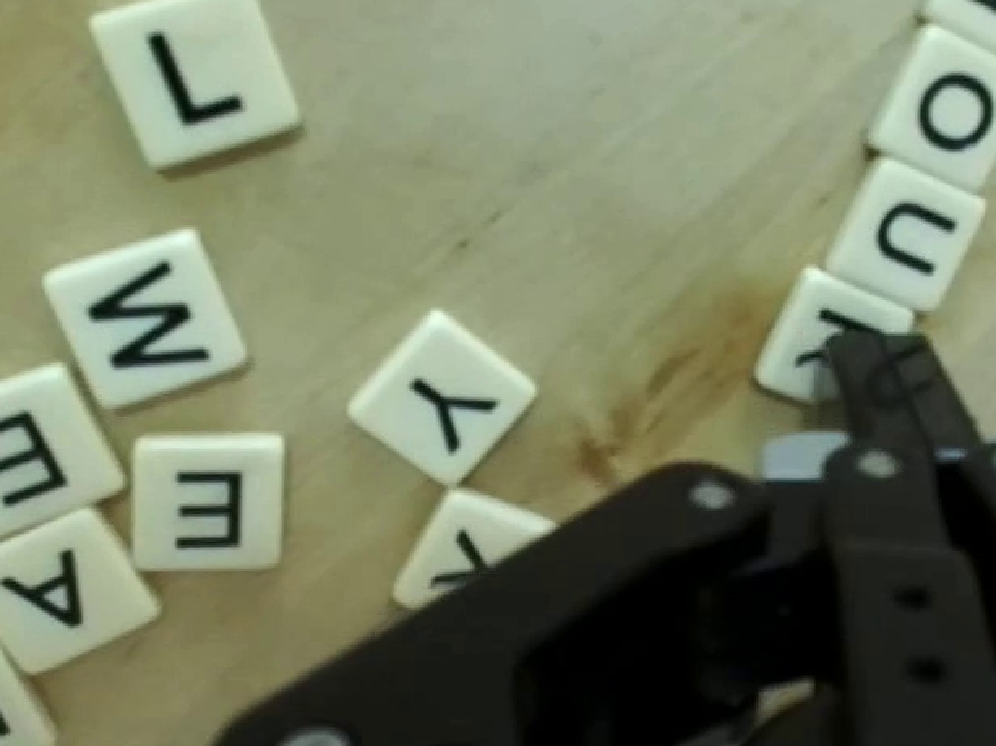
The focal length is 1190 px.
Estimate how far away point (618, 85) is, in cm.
15.8
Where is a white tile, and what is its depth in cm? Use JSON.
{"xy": [138, 304], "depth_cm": 14.7}
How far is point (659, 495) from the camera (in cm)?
12.0
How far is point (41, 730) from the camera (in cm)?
16.0
